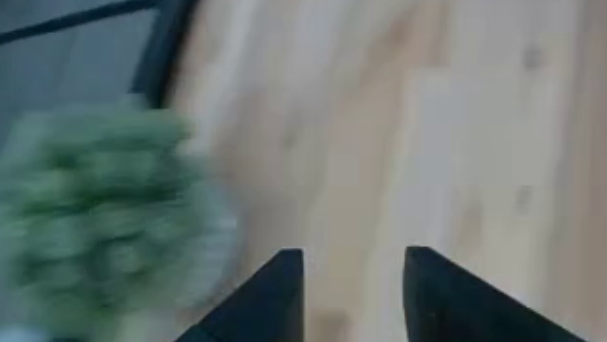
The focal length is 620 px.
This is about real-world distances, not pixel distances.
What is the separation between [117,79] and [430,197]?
205.7 centimetres

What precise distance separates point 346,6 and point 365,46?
40 mm

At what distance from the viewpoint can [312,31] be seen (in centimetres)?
43.0

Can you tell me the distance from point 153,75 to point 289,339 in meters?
0.455

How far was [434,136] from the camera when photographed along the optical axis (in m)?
0.338

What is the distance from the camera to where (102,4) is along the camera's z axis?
2.498m

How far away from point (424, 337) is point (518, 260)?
210 mm

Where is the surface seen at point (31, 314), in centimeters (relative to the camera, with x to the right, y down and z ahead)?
(-14.4, 7.6, 32.6)

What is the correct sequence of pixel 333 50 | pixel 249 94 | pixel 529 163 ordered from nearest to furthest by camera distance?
pixel 529 163, pixel 333 50, pixel 249 94

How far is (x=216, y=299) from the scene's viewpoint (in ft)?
1.296

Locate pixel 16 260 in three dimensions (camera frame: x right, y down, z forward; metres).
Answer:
(-0.149, 0.047, 0.319)

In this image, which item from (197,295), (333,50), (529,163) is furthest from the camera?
(333,50)

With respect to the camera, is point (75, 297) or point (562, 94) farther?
point (75, 297)

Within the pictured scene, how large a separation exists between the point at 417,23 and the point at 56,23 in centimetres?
268.9

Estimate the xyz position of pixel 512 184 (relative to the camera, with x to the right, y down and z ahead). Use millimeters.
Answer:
(102, 6, 301)

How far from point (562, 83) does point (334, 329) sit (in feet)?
0.564

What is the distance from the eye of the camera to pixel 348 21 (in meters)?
0.412

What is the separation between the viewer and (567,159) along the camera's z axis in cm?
28.8

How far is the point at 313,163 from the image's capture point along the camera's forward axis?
1.262 ft

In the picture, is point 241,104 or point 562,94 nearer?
point 562,94

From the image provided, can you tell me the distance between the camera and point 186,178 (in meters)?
0.334

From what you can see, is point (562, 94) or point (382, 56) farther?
point (382, 56)

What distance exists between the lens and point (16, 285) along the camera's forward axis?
325mm
